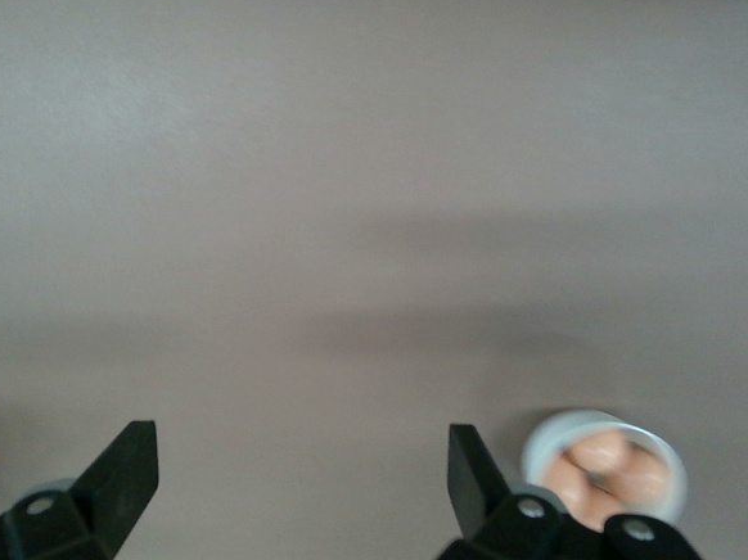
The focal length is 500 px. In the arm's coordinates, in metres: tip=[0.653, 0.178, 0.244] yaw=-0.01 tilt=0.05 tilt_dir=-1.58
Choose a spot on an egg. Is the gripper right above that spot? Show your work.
Egg: at (600, 451)
Going straight down, the gripper lands at: (323, 278)
Error right in the picture ≈ 0.214 m
Error up in the picture ≈ -0.130 m
Picture right, in the arm's axes = (cos(yaw), sin(yaw)) = (cos(-0.01), sin(-0.01)) = (1.000, -0.010)
Picture up, in the arm's axes = (-sin(yaw), cos(yaw)) = (0.010, 1.000)
Move = error right × picture right + error up × picture up = 0.214 × (1.000, -0.010) + (-0.130) × (0.010, 1.000) = (0.213, -0.132) m
Target = tip + move = (0.653, 0.178) + (0.213, -0.132) = (0.866, 0.046) m
Distance to move = √(0.213² + (-0.132)²) = 0.251 m
Lined up (within 0.02 m)? 0.251 ≥ 0.02, so no
